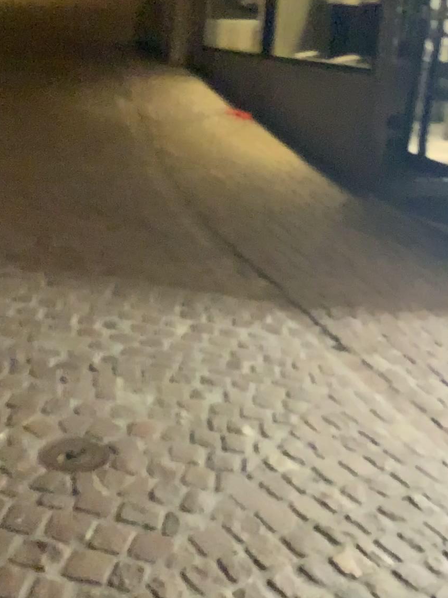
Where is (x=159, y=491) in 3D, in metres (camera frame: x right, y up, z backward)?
(-0.17, -0.50, -2.20)

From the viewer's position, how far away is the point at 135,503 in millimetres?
2127

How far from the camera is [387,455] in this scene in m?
2.60

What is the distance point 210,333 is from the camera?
324 centimetres

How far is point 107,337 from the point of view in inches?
120

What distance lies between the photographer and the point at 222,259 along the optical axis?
4.08 metres

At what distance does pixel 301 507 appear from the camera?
2.25m

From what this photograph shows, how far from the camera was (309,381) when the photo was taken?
3.00 meters

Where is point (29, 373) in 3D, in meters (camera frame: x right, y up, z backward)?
(-0.62, -0.24, -2.68)

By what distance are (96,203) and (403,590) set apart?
3.03m

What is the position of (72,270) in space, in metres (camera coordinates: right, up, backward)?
(-0.65, 0.12, -3.61)

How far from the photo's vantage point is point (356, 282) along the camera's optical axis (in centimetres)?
399

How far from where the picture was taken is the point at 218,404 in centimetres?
271
